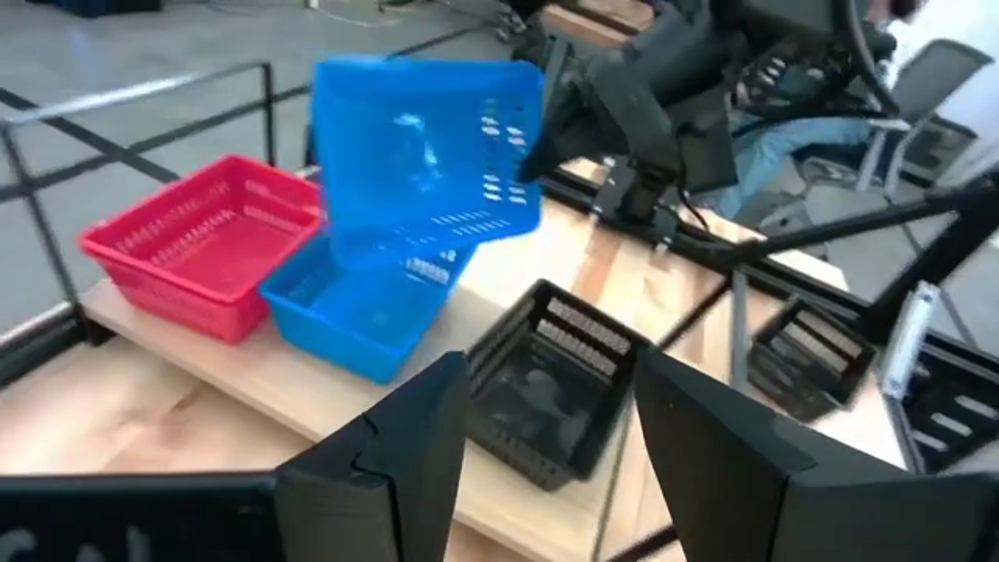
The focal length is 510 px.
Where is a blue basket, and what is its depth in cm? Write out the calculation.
Pixel: (428, 124)
Edge pixels: (425, 254), (428, 61)
Size in the image = sqrt((428 - 425)^2 + (254 - 61)^2) = 193 px
Real size ≈ 12.0 cm
Depth = focal length * real size / size in the image = 510 * 12.0 / 193 = 31.7 cm
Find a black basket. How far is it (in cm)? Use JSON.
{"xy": [553, 356], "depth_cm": 45.2}
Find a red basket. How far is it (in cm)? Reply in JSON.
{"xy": [189, 250], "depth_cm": 40.9}
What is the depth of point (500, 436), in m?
0.331
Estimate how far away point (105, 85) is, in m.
2.186
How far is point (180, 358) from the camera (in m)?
0.347
